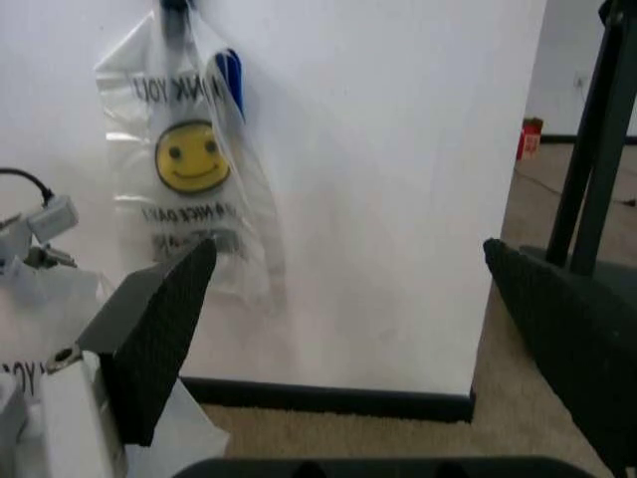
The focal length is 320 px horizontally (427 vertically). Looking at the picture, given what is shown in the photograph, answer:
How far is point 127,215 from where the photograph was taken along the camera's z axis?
1.980ft

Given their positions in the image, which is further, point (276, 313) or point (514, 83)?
point (276, 313)

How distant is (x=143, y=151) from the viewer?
562 mm

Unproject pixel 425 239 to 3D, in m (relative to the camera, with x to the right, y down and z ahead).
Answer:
(0.209, -0.002, 0.604)

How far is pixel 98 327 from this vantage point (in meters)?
0.076

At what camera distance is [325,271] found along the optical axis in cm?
64.1

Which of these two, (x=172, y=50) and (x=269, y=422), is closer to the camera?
(x=172, y=50)

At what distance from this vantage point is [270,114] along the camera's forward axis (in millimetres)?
554

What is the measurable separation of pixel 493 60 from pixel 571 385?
51.9 centimetres

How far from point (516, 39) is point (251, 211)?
1.504ft

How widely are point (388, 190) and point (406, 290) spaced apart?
0.536 feet

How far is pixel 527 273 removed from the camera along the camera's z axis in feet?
0.333

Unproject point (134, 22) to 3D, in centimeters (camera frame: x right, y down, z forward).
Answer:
(-28.4, -26.0, 51.0)

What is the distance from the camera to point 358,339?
69.2cm

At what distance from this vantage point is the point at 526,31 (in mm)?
483

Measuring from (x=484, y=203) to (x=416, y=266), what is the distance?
14.6 centimetres

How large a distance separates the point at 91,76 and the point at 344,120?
0.432 meters

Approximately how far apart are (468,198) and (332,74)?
0.288 m

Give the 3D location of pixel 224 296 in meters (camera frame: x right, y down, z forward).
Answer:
(-0.189, 0.087, 0.683)

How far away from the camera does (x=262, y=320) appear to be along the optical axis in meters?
0.700

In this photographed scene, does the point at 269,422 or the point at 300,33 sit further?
the point at 269,422
